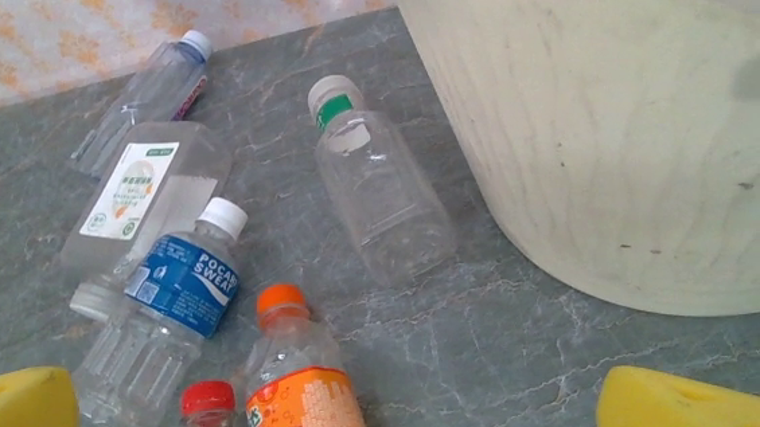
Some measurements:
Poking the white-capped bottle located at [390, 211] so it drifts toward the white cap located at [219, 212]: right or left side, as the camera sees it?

right

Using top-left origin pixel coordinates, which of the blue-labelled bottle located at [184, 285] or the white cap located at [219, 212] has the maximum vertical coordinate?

the blue-labelled bottle

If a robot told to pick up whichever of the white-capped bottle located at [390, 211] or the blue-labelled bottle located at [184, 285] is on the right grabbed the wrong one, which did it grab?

the blue-labelled bottle

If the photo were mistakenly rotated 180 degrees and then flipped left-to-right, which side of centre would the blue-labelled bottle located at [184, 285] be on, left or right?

left

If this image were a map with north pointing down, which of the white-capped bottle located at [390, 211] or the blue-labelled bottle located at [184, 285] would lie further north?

the blue-labelled bottle

